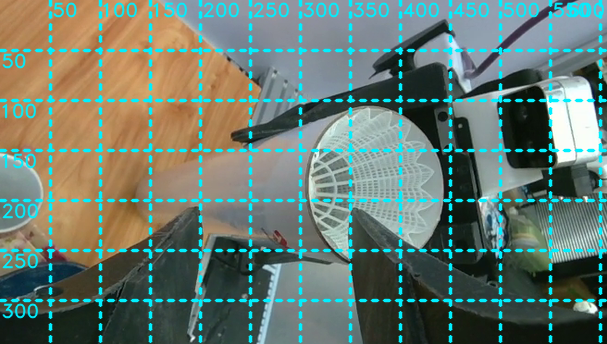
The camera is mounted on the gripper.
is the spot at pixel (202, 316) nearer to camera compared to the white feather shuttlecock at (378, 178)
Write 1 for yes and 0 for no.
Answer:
0
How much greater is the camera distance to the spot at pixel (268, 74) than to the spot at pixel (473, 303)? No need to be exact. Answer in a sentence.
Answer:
Measured from the camera, the spot at pixel (268, 74) sits behind the spot at pixel (473, 303) by 71 centimeters.
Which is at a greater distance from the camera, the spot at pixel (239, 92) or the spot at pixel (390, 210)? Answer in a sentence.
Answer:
Of the spot at pixel (239, 92) and the spot at pixel (390, 210), the camera is farther from the spot at pixel (239, 92).
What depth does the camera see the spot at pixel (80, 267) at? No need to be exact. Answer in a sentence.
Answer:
The distance between the lens and the spot at pixel (80, 267) is 38 centimeters.
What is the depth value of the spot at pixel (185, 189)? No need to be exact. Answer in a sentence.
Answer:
Looking through the camera, the spot at pixel (185, 189) is about 30 centimeters away.
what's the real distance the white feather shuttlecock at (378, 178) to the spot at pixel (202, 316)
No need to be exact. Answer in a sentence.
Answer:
In the real scene, the white feather shuttlecock at (378, 178) and the spot at pixel (202, 316) are separated by 40 centimeters, point to point.
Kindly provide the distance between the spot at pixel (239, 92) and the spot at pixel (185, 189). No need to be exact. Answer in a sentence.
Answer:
The direct distance between the spot at pixel (239, 92) and the spot at pixel (185, 189) works out to 42 centimeters.
